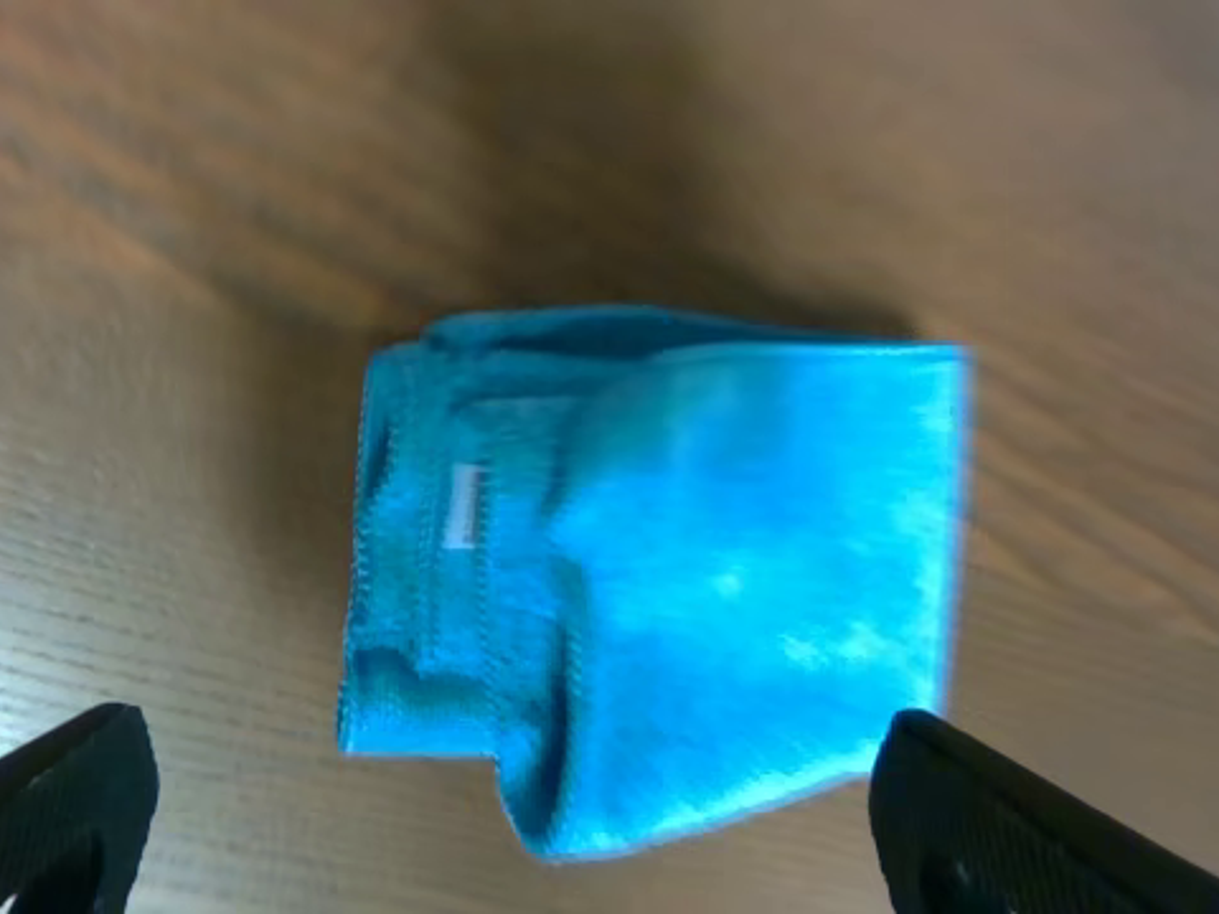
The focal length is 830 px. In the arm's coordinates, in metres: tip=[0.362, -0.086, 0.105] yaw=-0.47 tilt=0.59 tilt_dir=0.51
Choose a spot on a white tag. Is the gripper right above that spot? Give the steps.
White tag: pixel (463, 473)
Where the gripper would land: (351, 617)
Gap right in the image ≈ 0.020 m
Gap up in the image ≈ 0.033 m
Image right, in the arm's axes = (cos(yaw), sin(yaw)) = (cos(-0.47), sin(-0.47)) = (0.892, -0.453)
Image up, in the arm's axes = (-sin(yaw), cos(yaw)) = (0.453, 0.892)
Move = gap right * image right + gap up * image up = 0.020 * (0.892, -0.453) + 0.033 * (0.453, 0.892) = (0.033, 0.020) m
New position = tip + move = (0.362, -0.086) + (0.033, 0.020) = (0.395, -0.066) m
Length of the move = sqrt(0.033^2 + 0.020^2) = 0.039 m
Lined up (within 0.02 m)? 0.039 >= 0.02, so no
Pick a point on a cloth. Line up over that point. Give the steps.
Cloth: pixel (661, 481)
Where the gripper would land: (351, 617)
Gap right in the image ≈ 0.064 m
Gap up in the image ≈ 0.031 m
Image right, in the arm's axes = (cos(yaw), sin(yaw)) = (cos(-0.47), sin(-0.47)) = (0.892, -0.453)
Image up, in the arm's axes = (-sin(yaw), cos(yaw)) = (0.453, 0.892)
Move = gap right * image right + gap up * image up = 0.064 * (0.892, -0.453) + 0.031 * (0.453, 0.892) = (0.071, -0.001) m
New position = tip + move = (0.362, -0.086) + (0.071, -0.001) = (0.433, -0.087) m
Length of the move = sqrt(0.071^2 + (-0.001)^2) = 0.071 m
Lined up to begin with (within 0.02 m)? 0.071 >= 0.02, so no
